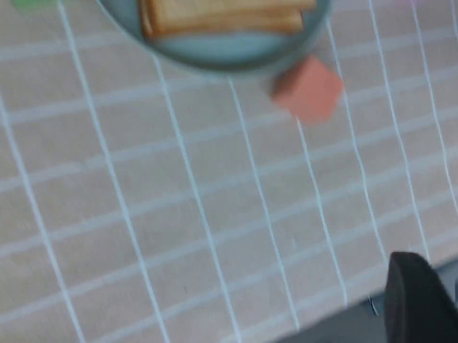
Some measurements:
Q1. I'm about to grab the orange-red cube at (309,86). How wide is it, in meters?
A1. 0.045m

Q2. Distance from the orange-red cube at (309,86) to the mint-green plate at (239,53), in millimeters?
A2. 58mm

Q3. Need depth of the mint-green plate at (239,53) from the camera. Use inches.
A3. 12.5in

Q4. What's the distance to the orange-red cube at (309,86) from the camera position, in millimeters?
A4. 307mm

